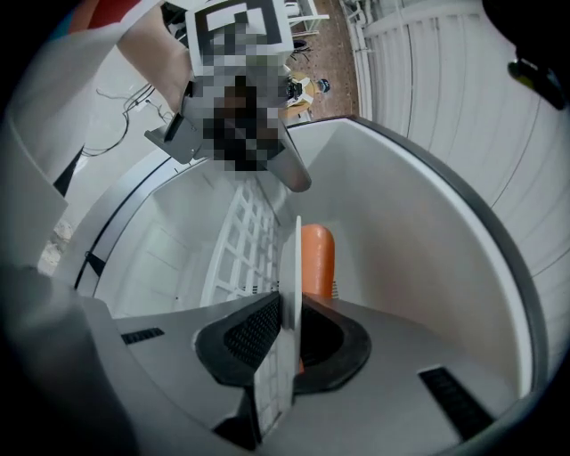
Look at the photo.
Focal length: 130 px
Q: What's the distance to the spot at (318, 259) from the camera position (centimeters)? Just the number.
A: 12.0
Q: Depth check: is the surface at (253, 126) in front of the surface at (354, 120) from the camera's point of view? (yes/no)
A: Yes
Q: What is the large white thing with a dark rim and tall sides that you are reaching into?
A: It is an open container, like a bin or a tub.
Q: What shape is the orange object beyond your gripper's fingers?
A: Elongated with a rounded end
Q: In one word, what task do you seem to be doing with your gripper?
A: Grasping
Q: Give an estimate of the distance between the surface at (192, 267) and the spot at (318, 259). Give it in centimeters. Just the number.
A: 34.6
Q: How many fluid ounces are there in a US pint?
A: There are 16 US fluid ounces in a US pint.
Q: How far apart, point to point, are the surface at (183, 137) and the surface at (354, 120) (centimeters)? Just the number.
A: 20.4
